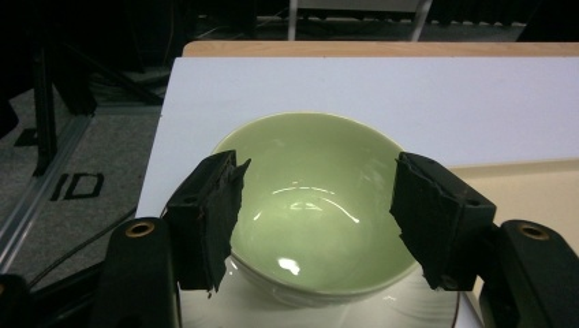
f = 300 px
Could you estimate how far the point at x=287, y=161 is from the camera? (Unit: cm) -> 21.3 centimeters
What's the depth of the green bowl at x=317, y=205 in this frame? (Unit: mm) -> 226 millimeters
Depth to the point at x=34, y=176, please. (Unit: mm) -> 1004 millimeters
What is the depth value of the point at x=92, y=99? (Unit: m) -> 1.244 meters
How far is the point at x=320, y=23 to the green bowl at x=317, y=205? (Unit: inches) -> 82.0 inches
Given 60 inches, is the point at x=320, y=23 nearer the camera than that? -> no
